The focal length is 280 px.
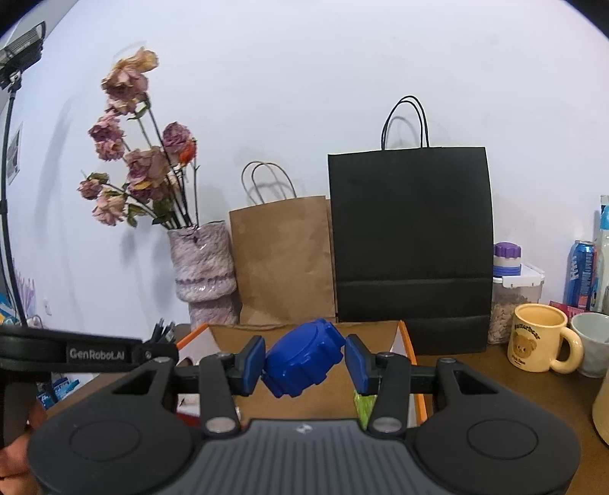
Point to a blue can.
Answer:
(580,274)

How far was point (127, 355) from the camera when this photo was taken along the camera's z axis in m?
0.12

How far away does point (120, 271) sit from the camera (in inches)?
30.03

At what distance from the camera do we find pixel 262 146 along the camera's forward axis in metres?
0.54

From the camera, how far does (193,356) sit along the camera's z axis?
41.2cm

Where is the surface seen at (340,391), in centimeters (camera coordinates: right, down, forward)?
(4.8, 16.1, 36.6)

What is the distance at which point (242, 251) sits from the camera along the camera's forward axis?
55.8cm

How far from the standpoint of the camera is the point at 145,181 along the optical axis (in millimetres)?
405

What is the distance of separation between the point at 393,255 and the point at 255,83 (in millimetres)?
465

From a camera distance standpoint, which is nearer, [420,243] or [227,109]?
[420,243]

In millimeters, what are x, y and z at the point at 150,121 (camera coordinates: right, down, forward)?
(-420, -412, 595)

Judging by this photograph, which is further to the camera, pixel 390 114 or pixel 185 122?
pixel 185 122

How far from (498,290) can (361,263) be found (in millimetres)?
234

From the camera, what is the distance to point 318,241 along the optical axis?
1.635ft

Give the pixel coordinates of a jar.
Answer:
[511, 300]

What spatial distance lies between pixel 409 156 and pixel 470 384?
38.2 centimetres

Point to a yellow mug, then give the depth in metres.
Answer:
(540,344), 0.290 metres

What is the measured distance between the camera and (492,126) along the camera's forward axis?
400 mm

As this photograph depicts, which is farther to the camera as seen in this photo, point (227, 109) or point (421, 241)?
point (227, 109)

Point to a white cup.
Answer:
(593, 342)

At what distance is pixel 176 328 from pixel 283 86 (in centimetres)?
61.8
